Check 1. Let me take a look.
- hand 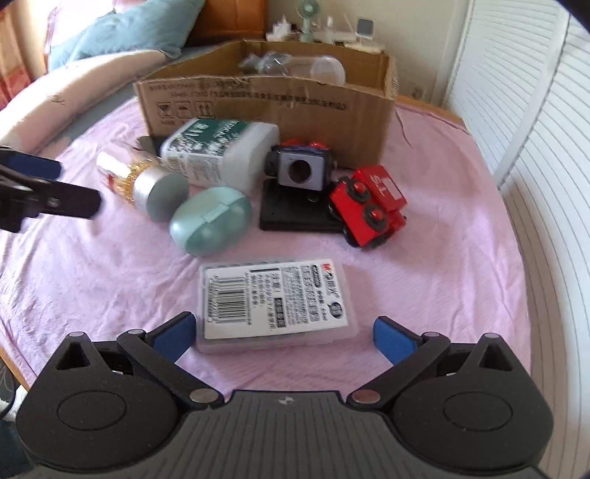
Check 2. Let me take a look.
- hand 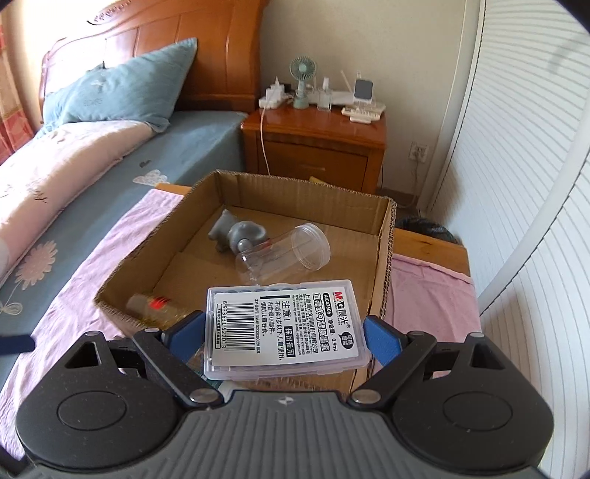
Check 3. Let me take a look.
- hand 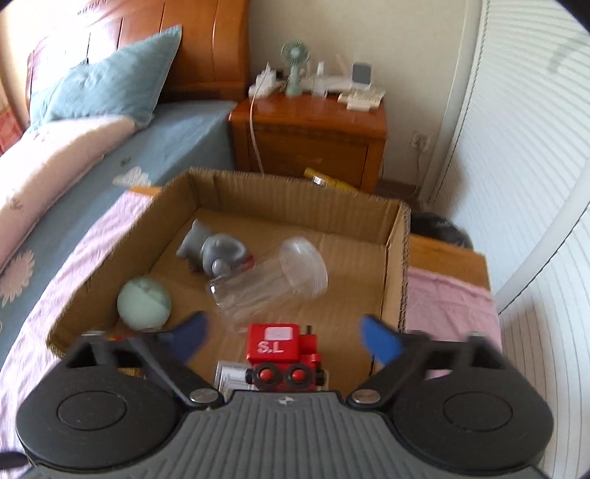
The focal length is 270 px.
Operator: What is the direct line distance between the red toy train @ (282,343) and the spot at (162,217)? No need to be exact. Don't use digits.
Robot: twenty centimetres
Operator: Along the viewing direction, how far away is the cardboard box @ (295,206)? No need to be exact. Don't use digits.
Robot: thirty centimetres
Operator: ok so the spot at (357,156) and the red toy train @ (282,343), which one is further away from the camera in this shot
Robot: the spot at (357,156)
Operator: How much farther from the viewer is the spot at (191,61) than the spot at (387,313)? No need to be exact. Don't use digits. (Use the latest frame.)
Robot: fifty-eight centimetres
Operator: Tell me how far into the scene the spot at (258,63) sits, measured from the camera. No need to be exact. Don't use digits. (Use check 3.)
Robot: ninety centimetres
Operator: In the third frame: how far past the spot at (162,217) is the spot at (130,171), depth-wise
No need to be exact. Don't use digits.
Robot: thirty-two centimetres
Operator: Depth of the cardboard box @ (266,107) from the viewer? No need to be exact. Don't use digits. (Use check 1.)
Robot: twenty-one centimetres
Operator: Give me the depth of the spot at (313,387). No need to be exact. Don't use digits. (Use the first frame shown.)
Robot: thirteen centimetres
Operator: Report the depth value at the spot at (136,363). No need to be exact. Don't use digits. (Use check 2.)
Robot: eight centimetres
